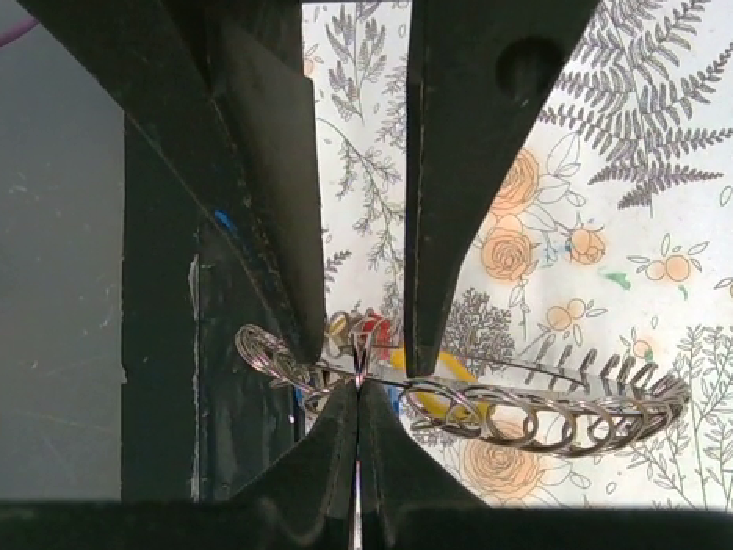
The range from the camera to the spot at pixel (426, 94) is 3.2 inches.
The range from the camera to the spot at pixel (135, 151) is 16.0 inches.
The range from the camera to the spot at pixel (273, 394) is 13.9 inches.
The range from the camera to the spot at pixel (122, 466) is 14.8 inches.
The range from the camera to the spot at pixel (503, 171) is 3.6 inches.
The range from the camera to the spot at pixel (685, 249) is 11.8 inches.
